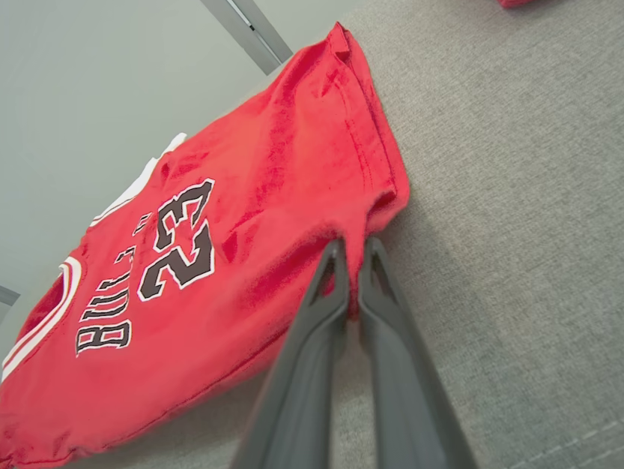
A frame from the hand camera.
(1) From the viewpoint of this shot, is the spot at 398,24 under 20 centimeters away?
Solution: No
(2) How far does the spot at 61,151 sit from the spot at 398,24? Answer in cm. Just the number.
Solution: 83.6
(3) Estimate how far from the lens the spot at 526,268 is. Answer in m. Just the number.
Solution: 0.140
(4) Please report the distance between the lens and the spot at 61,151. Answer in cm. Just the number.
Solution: 84.5
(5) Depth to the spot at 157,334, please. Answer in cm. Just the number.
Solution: 25.0
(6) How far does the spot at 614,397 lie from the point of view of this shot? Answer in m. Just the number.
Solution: 0.113
